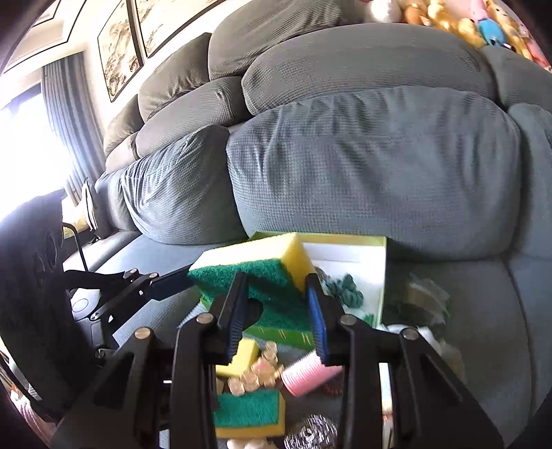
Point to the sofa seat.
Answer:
(483, 311)

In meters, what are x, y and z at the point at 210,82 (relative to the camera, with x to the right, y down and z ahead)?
(-0.236, -0.506, 0.598)

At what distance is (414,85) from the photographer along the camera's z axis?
11.04 inches

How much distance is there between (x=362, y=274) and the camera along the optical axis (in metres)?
0.370

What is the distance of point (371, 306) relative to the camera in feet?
0.984

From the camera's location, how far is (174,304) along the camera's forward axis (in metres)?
0.424

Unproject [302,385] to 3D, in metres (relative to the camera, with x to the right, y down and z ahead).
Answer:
(0.030, 0.189, 0.197)

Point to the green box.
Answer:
(381,272)

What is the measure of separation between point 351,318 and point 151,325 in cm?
46.1

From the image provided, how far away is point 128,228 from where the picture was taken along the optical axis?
95.9 centimetres

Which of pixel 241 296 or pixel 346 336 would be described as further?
pixel 241 296

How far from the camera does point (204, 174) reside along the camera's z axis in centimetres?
51.4

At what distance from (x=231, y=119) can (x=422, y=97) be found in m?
0.527

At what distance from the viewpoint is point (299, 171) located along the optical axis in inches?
15.05

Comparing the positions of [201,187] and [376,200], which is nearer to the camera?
[376,200]

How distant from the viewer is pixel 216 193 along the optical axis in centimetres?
53.3

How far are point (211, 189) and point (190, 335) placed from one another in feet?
1.645

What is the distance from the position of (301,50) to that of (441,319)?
0.623m

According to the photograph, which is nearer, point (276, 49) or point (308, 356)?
point (308, 356)
